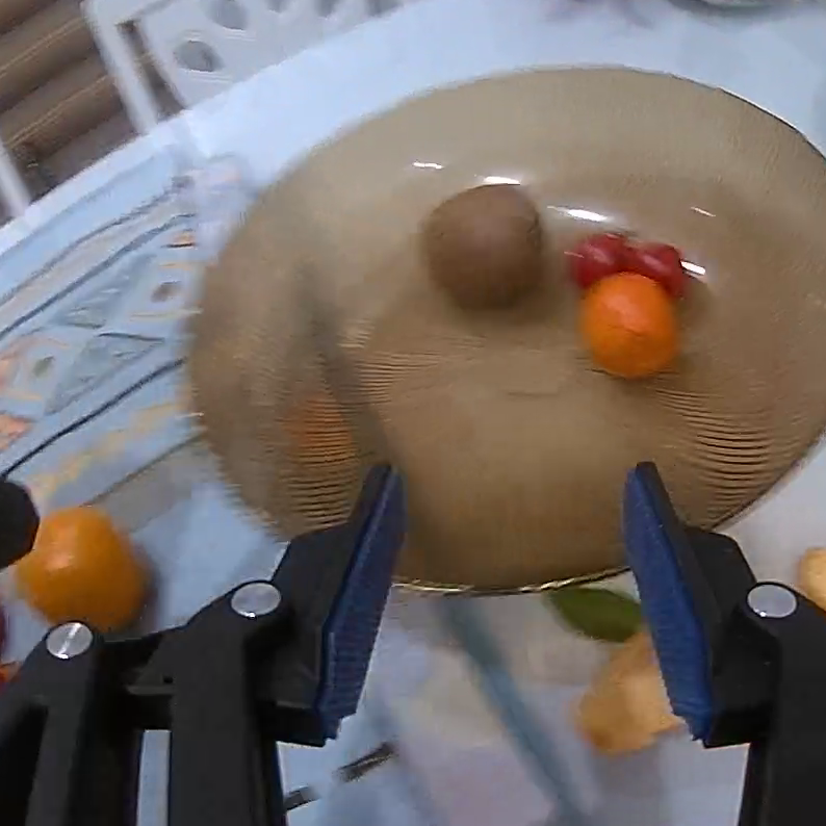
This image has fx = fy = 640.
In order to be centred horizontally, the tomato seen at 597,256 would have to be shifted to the left.
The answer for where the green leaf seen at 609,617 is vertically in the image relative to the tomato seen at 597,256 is down.
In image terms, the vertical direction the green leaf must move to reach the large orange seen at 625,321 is up.
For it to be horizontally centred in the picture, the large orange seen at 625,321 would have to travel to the left.
